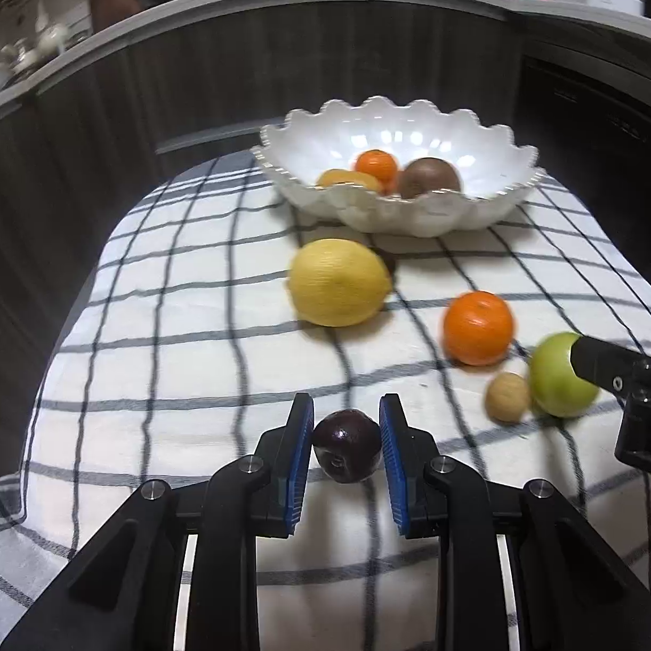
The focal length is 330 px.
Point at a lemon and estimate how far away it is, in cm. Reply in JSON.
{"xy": [338, 282], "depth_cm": 18.1}
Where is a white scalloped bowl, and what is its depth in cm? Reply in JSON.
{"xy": [297, 134], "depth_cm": 33.6}
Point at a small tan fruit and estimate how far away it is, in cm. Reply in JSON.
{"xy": [508, 396], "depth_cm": 15.4}
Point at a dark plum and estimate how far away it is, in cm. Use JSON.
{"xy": [347, 446], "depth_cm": 10.8}
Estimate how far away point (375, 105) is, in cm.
37.3
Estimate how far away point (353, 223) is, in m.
0.240
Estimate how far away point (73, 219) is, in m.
0.769
